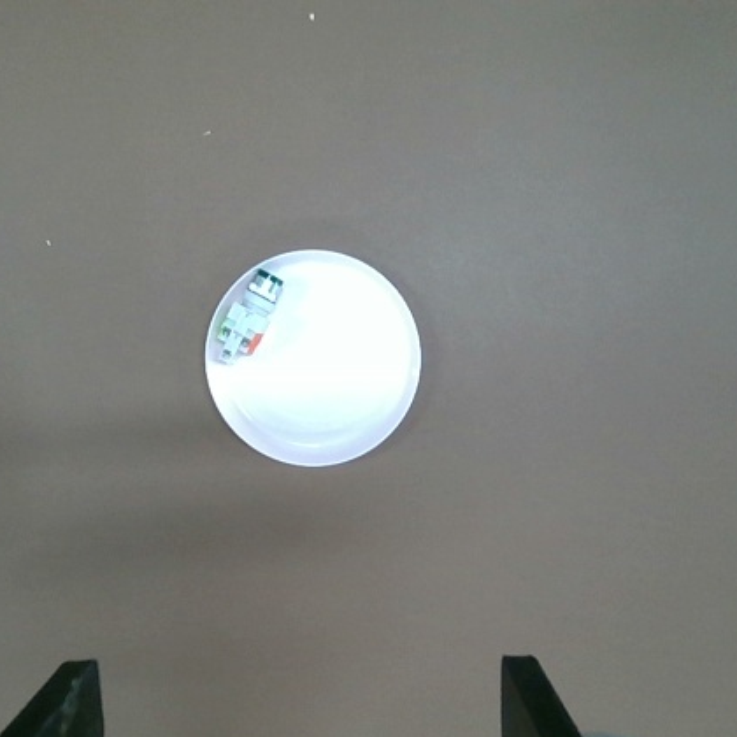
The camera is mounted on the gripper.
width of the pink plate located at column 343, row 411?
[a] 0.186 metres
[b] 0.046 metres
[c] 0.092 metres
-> [a]
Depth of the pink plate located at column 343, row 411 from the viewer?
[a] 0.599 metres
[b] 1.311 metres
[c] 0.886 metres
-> [a]
